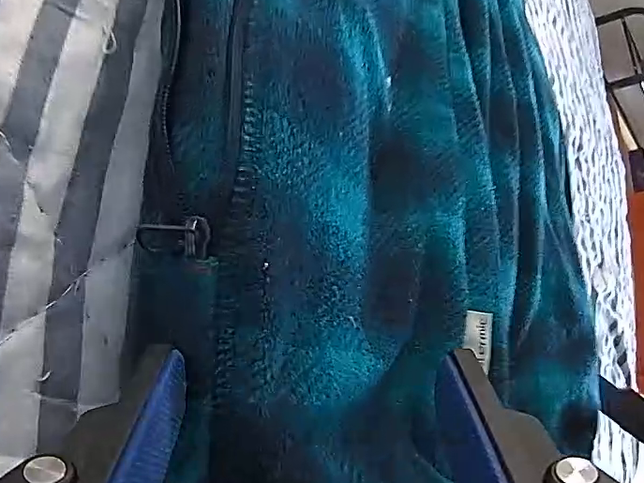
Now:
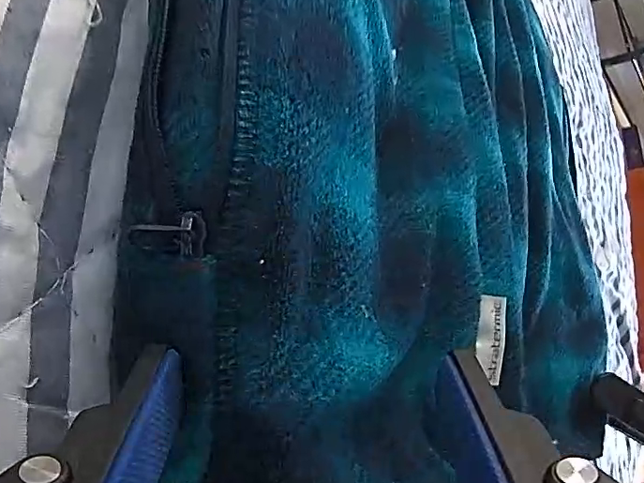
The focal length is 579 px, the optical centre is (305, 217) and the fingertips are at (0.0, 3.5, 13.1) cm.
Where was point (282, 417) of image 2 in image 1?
[281, 420]
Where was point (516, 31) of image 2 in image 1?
[513, 58]
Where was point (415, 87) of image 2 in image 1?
[411, 112]
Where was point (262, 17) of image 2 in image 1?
[265, 45]
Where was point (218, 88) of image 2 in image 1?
[225, 106]
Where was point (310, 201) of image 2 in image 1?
[307, 217]
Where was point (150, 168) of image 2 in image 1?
[159, 183]
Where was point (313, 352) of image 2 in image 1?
[307, 358]
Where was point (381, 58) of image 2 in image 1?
[375, 86]
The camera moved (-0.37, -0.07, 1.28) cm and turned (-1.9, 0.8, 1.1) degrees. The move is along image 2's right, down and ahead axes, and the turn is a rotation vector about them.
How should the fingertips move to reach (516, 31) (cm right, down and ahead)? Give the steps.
In image 1: (513, 58)
Lens distortion: too large to triangulate
Depth by eye ≈ 28.8 cm
Right of the camera ≈ 11.5 cm
Down from the camera ≈ -10.1 cm
From the fingertips = (right, down, depth) - fingertips = (11.5, -10.1, 28.8) - (0.0, 3.5, 13.1) = (11.5, -13.6, 15.7) cm
Between the fingers? no
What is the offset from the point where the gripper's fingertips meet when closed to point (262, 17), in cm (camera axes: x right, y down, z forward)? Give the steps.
In image 1: (265, 45)
Lens distortion: too large to triangulate
Depth by eye ≈ 13.5 cm
Right of the camera ≈ -1.0 cm
Down from the camera ≈ -4.9 cm
From the fingertips = (right, down, depth) - fingertips = (-1.0, -4.9, 13.5) - (0.0, 3.5, 13.1) = (-1.0, -8.4, 0.4) cm
Between the fingers? no
